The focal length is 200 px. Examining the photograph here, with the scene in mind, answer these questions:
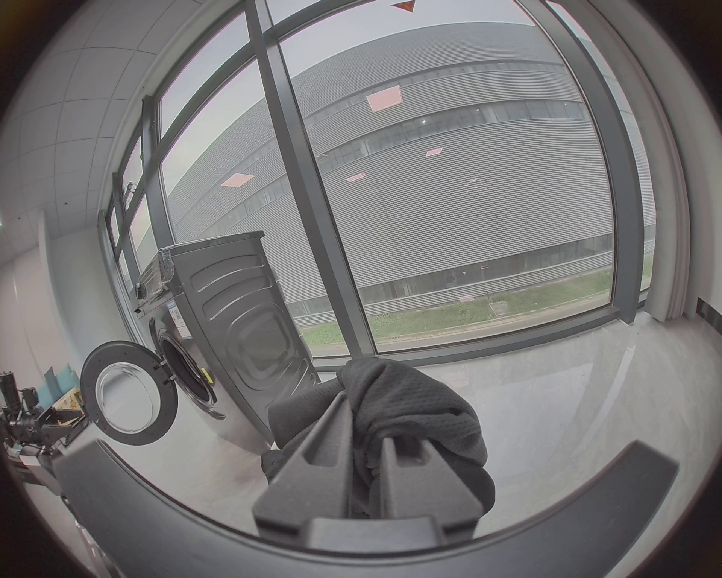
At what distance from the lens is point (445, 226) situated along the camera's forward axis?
78.3cm

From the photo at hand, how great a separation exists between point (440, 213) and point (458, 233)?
11.6 cm

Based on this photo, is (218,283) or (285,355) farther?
(285,355)

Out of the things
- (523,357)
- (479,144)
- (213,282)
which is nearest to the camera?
(213,282)

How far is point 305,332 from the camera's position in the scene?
1.160 meters

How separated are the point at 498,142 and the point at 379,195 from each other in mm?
577

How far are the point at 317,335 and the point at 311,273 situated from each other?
39.4 cm

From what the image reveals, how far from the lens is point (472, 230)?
2.486ft

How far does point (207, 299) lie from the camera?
0.459 meters

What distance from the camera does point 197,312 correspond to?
42.1 centimetres

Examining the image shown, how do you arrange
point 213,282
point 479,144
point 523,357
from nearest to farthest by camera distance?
point 213,282, point 479,144, point 523,357

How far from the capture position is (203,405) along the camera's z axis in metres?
0.598

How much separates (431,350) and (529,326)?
21.29 inches

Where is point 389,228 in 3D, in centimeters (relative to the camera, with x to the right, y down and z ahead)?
(12.0, -26.4, 85.1)

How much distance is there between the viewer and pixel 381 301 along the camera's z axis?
0.982m

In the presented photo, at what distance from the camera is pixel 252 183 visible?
3.083ft

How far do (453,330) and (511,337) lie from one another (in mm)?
310

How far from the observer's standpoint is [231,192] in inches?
39.26

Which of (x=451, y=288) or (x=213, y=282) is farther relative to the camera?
(x=451, y=288)

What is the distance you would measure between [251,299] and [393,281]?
0.620m

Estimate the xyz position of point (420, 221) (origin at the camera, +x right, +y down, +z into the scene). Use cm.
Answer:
(25.2, -28.8, 80.4)

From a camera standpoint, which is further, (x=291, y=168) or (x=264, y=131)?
(x=264, y=131)

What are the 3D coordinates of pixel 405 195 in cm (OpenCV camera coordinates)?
(18.6, -39.8, 78.1)
